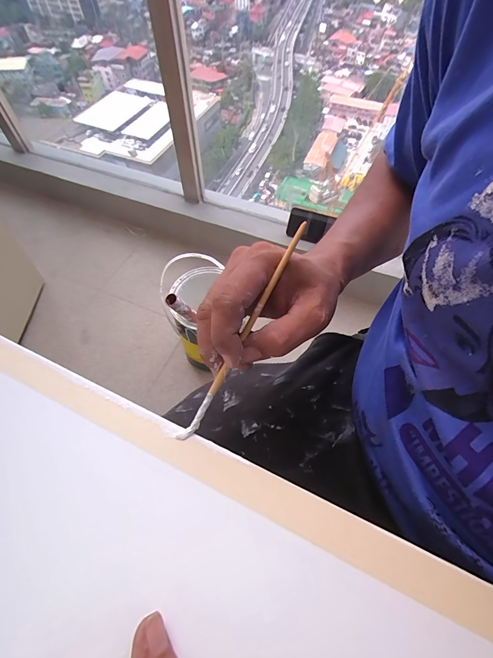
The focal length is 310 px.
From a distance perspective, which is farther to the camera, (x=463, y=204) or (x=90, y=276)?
(x=90, y=276)

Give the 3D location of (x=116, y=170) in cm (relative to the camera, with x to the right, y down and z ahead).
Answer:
(-42.7, -52.0, 101.1)

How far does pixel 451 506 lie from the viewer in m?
0.21

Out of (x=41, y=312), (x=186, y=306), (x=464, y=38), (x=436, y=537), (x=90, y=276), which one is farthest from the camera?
(x=90, y=276)

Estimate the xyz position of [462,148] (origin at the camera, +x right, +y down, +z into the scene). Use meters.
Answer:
(0.123, -0.103, 0.176)

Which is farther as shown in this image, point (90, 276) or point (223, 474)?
point (90, 276)

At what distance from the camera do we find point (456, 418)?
0.664 ft

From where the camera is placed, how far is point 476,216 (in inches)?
6.58

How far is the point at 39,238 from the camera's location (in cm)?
92.4

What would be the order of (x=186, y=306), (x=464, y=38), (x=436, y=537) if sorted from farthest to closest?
(x=186, y=306) → (x=436, y=537) → (x=464, y=38)

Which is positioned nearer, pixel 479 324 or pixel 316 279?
pixel 479 324

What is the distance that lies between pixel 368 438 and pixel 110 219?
1052 mm

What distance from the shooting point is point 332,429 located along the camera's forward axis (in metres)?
0.29

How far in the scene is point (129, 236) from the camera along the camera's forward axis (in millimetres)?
1036

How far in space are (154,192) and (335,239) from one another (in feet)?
2.75

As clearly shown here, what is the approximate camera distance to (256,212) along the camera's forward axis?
36.36 inches

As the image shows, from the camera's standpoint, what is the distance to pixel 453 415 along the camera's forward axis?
0.20m

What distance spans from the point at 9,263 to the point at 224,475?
97.2 centimetres

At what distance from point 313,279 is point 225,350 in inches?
3.29

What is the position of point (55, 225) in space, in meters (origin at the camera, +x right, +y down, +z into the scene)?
(-0.617, -0.334, 0.999)

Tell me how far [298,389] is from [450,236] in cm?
18.0

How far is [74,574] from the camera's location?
8.07 inches

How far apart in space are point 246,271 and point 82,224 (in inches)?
43.40
